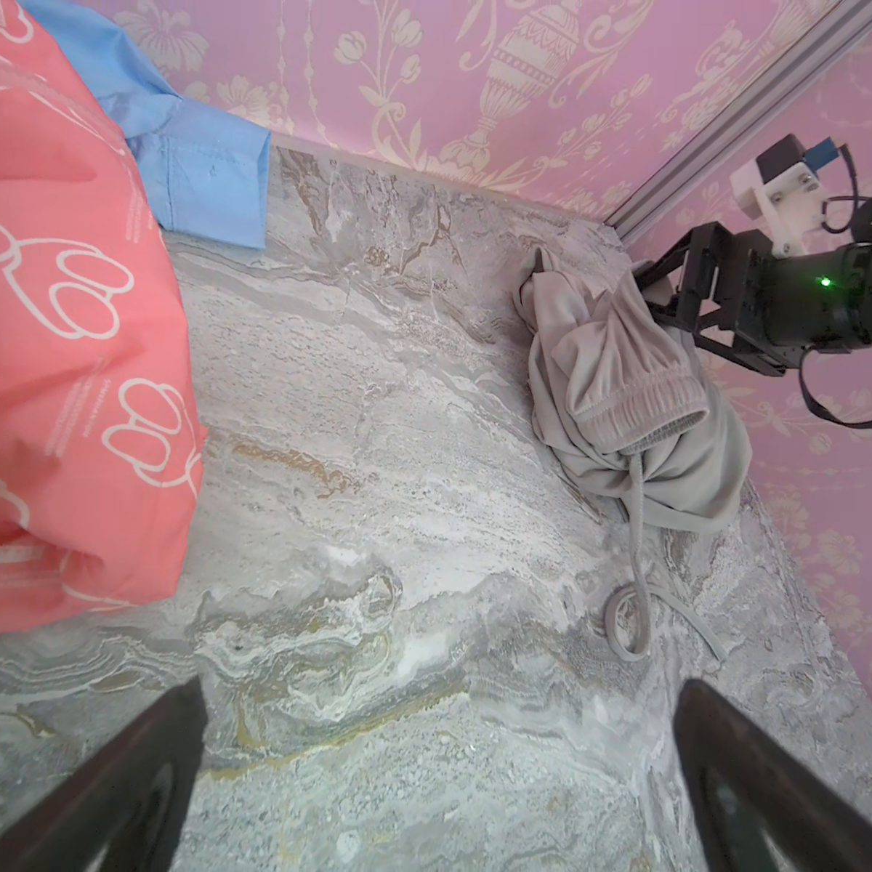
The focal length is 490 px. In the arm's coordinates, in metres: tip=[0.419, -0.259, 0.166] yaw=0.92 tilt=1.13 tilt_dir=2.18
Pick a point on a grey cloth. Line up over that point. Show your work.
Grey cloth: pixel (641, 428)
Where the gripper would land: (230, 740)
Gap right in the image ≈ 0.225 m
Gap up in the image ≈ 0.179 m
Image right, in the arm's axes = (cos(yaw), sin(yaw)) = (cos(0.92), sin(0.92)) = (0.606, 0.796)
Image up, in the arm's axes = (-sin(yaw), cos(yaw)) = (-0.796, 0.606)
Move = gap right · image right + gap up · image up = 0.225 · (0.606, 0.796) + 0.179 · (-0.796, 0.606) = (-0.006, 0.288) m
New position = tip + move = (0.419, -0.259) + (-0.006, 0.288) = (0.413, 0.029) m
Length of the move = √((-0.006)² + 0.288²) = 0.288 m
Lined up before moving (within 0.02 m)? 0.288 ≥ 0.02, so no
